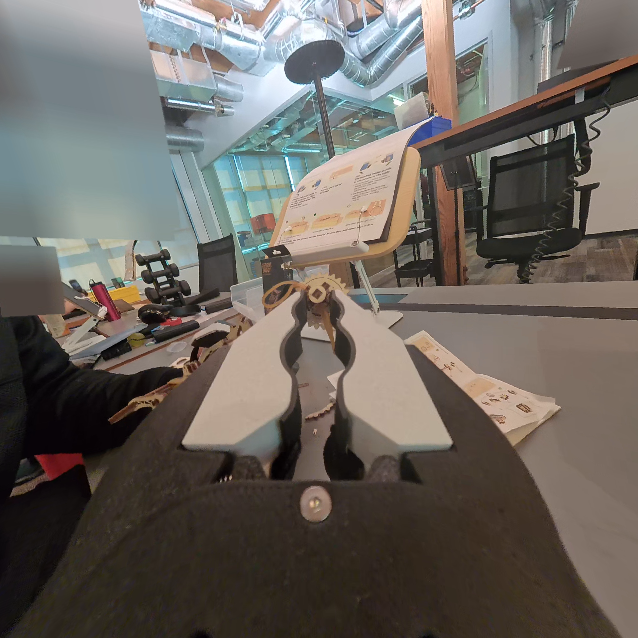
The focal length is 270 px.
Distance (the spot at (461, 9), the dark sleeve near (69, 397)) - 4.6 meters
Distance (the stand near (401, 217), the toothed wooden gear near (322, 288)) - 0.4 meters
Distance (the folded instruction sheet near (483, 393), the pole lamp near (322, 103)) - 2.2 meters
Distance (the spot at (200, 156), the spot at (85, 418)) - 5.7 meters
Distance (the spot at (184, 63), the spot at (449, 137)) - 3.3 meters
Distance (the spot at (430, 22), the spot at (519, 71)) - 1.9 meters
